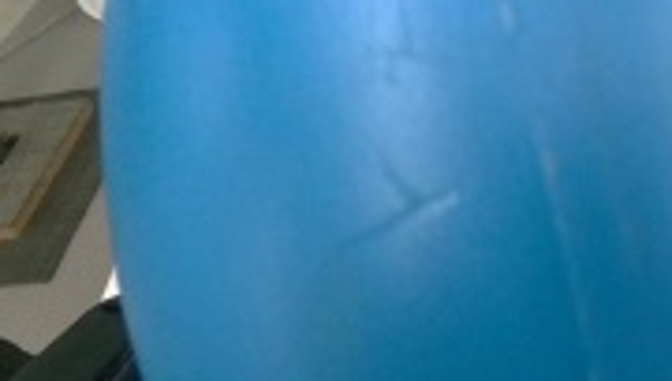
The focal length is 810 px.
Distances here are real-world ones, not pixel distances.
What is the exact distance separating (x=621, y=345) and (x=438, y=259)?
0.012 meters

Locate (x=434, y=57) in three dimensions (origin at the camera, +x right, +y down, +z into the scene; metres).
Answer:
(0.006, -0.008, 0.047)

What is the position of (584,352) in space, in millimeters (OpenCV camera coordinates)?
(14, 9, 45)

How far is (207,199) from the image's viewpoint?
52 mm

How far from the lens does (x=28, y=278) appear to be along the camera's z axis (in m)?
1.417

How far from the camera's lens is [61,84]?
6.241 ft

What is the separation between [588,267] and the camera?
45 millimetres

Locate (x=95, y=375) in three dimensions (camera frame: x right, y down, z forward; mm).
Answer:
(-22, 18, 78)

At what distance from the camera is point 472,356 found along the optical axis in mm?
46

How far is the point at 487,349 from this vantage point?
46mm

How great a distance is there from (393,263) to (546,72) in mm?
14

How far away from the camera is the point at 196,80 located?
0.053 meters

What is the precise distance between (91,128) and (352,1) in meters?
1.769

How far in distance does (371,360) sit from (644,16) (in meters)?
0.026

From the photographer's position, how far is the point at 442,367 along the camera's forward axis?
0.047m

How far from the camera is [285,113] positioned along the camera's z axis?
0.162 feet

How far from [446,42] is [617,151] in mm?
12
